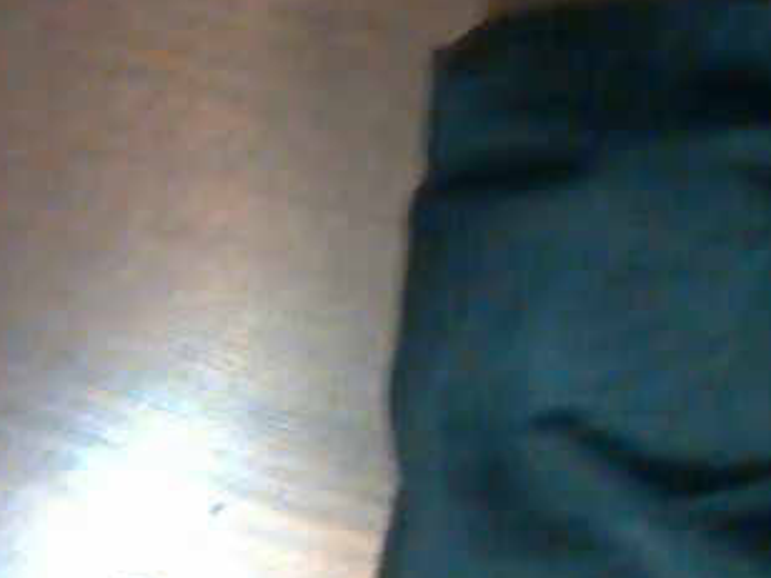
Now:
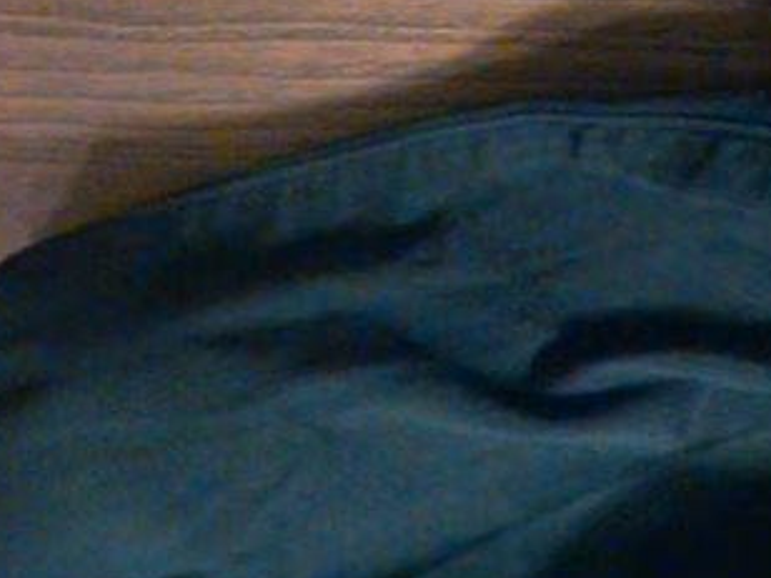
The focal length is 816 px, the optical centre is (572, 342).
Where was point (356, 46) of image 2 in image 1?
out of view
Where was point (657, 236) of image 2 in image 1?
out of view
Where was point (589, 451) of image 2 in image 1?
out of view
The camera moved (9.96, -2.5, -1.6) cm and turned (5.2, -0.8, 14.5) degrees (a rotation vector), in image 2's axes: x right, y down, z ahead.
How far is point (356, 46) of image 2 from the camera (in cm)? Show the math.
Same point in image 1: out of view, so can't triangulate
Depth by eye ~ 18.2 cm
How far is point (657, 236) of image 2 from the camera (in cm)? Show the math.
Same point in image 1: out of view, so can't triangulate
Depth by eye ~ 19.1 cm
